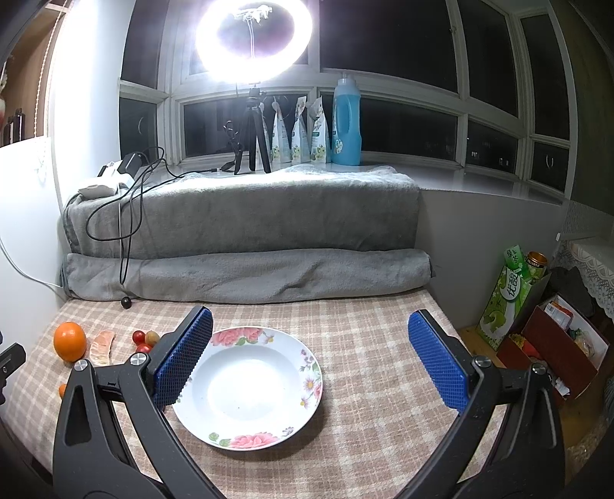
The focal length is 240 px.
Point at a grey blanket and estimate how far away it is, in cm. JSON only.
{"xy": [292, 274], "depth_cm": 40.3}
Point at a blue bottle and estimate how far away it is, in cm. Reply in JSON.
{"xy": [346, 104], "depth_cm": 60.5}
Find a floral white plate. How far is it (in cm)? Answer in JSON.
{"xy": [252, 390], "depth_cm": 23.7}
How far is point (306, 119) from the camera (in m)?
0.70
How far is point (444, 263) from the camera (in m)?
0.47
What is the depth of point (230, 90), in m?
0.90
